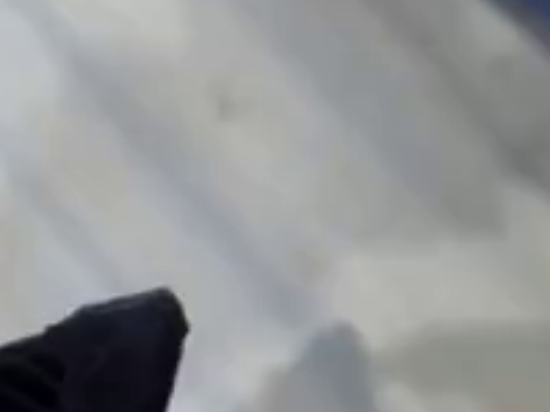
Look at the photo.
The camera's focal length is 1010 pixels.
Query: What depth does the camera see the spot at x=396, y=338 at? Roughly is fine. Say it as you would aloud.
Result: three hundred ninety-seven millimetres
Query: Order the spot at x=29, y=380 and the spot at x=377, y=178 by distance to the camera: which is closest?
Result: the spot at x=29, y=380
Query: Say how far the spot at x=396, y=338 is from the spot at x=421, y=385. Roughly is fine. Say it as you would aloud.
Result: twenty-one millimetres
Query: The spot at x=421, y=385 is how far from the camera? Roughly is fine. Say it as you would aloud.
Result: three hundred ninety-five millimetres
